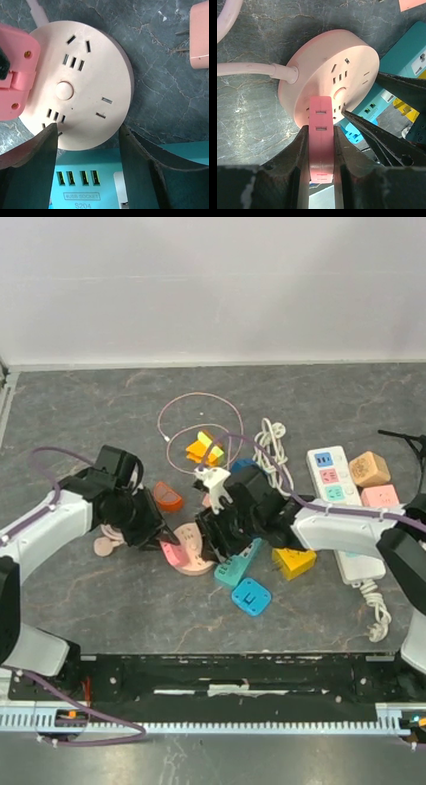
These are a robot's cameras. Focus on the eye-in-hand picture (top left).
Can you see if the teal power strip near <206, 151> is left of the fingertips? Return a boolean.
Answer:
false
